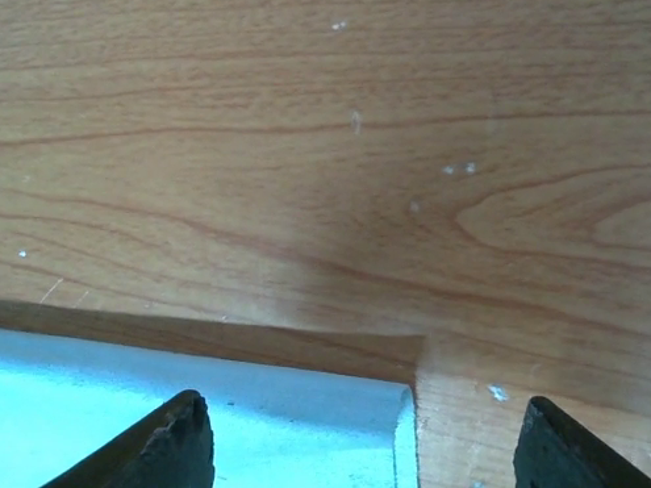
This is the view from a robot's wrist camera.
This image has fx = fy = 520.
Which is the closer of the two, the surface at (151, 92) or the surface at (635, 146)? Answer in JSON.

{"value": "surface at (635, 146)"}

Which of these is closer to the viewer: the surface at (641, 54) or the surface at (45, 220)? Answer in JSON.

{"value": "surface at (641, 54)"}

I need the actual distance from the surface at (45, 220) to the surface at (639, 337), not the on-screen one. [m] No need to be exact. Answer in JSON.

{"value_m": 0.14}

What's the depth to the surface at (413, 226)? [m] No need to be exact. Answer in JSON.

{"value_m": 0.11}

Quick one: depth of the surface at (534, 90)? [m] No need to be exact. Answer in JSON.

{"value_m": 0.09}

Estimate the camera's range to the surface at (639, 337). [m] No need to be exact. Answer in JSON.

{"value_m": 0.10}

Quick check: how far is the surface at (413, 226) from the surface at (534, 90)? [m] No need to be exact. Answer in JSON.

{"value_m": 0.04}

